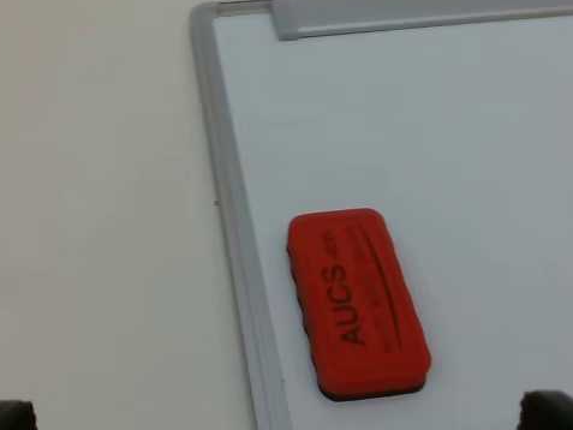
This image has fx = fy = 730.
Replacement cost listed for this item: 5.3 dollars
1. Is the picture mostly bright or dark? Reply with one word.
Bright
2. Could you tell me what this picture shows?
A red whiteboard eraser with dark lettering rests on a white board with a grey frame, beside a plain cream-coloured surface.
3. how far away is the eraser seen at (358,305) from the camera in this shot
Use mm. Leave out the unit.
399
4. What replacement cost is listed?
5.3 dollars
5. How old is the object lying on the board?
I can't tell its age from the photo.
